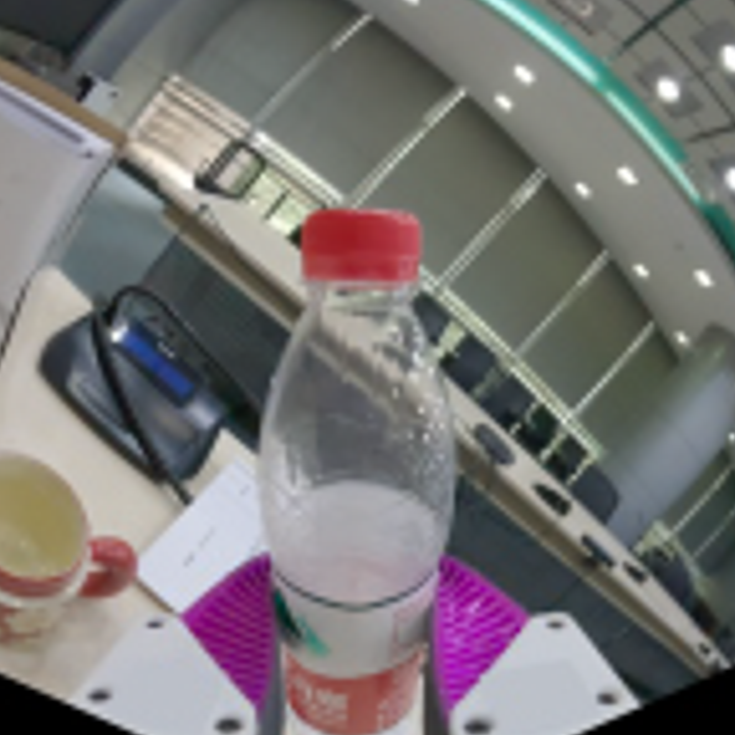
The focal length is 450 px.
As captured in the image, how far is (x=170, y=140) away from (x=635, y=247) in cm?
534.0

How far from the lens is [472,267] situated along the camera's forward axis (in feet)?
16.292

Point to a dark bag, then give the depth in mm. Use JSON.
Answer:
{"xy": [155, 375], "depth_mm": 419}

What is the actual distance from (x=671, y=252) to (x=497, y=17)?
2.659 meters

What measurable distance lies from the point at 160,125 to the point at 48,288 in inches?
200.04

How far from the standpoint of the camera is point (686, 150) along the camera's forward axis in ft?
7.039

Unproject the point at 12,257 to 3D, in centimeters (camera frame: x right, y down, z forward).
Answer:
(-26.3, -8.4, 24.4)

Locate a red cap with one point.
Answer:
[370, 247]

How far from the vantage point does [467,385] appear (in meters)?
4.854

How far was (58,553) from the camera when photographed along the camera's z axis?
162 millimetres

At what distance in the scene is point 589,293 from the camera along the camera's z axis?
507.0cm

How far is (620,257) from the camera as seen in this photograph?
4720mm

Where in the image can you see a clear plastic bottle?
(359, 477)

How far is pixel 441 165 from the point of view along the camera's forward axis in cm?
456.3

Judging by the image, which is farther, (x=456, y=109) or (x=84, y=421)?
(x=456, y=109)

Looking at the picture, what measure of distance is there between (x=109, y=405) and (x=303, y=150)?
475.4 cm

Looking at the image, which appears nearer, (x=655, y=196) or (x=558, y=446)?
(x=655, y=196)

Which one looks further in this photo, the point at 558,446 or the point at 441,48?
the point at 558,446

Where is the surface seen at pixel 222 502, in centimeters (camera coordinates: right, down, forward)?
(-13.9, 12.8, 39.6)

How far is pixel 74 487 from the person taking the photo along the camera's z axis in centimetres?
29.2

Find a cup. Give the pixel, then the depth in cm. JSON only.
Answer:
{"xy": [17, 543], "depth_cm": 14.6}
